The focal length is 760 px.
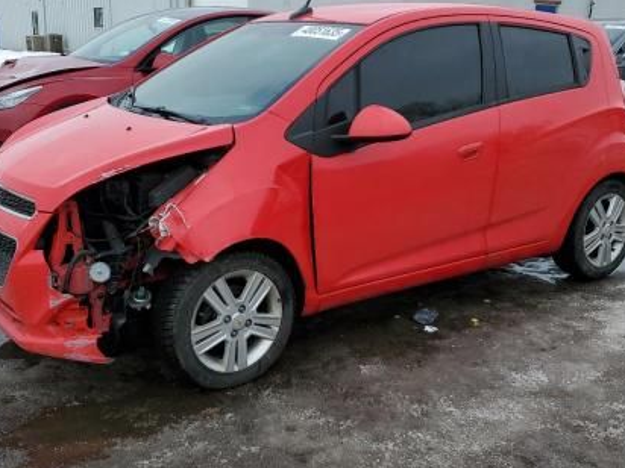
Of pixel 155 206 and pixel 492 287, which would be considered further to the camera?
pixel 492 287

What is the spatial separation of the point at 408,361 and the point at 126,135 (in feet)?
6.11

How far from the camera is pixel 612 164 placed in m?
4.98

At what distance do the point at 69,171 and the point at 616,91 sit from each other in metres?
3.57

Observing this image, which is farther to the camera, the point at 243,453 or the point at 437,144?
the point at 437,144

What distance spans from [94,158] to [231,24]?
4.73m

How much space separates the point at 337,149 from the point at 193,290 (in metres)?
1.00

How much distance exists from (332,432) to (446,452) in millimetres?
497

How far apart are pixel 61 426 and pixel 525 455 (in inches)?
79.4

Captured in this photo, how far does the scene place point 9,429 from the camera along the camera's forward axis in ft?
10.9

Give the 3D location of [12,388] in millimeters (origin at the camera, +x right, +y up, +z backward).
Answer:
(-1452, -750, -3664)

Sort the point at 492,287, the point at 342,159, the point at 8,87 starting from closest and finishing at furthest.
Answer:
the point at 342,159, the point at 492,287, the point at 8,87

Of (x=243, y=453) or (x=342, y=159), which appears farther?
(x=342, y=159)

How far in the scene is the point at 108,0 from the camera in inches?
1308

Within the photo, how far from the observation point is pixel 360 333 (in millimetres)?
4382

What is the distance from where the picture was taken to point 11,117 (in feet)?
21.9

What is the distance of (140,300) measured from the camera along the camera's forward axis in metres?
3.38

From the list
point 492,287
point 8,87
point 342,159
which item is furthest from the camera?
point 8,87

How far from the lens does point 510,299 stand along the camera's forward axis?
5.00 m

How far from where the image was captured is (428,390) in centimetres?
374

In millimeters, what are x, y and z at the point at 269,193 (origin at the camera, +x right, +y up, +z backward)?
(-201, 190, -3521)

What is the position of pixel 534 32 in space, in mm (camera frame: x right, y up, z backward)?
(1356, 1231, -4650)

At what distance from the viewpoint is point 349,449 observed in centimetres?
321
